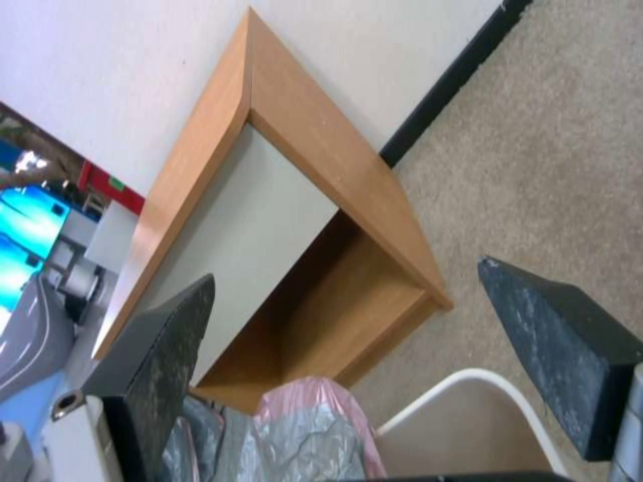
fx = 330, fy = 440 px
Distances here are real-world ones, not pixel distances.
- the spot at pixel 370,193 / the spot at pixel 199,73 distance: 0.404 m
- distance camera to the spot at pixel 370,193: 0.549 m
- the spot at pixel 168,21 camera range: 0.614 m
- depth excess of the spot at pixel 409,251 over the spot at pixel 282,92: 0.080 m
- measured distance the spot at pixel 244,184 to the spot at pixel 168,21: 0.386 m
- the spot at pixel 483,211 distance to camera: 0.614 m
